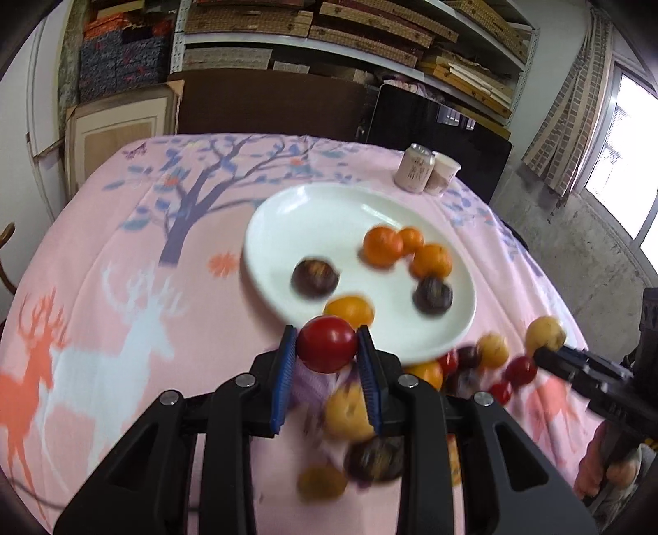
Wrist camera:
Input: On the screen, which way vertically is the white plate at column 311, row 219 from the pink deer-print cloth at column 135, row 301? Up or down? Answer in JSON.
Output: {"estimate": "up"}
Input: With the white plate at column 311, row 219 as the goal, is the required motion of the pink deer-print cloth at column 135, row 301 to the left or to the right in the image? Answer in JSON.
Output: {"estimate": "right"}
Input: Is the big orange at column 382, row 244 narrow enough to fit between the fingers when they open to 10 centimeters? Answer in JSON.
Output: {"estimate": true}
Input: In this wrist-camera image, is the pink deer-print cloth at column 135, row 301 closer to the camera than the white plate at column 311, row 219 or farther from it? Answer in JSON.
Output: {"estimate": "closer"}
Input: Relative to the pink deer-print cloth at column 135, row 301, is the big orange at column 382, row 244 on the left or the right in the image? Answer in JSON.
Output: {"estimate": "right"}
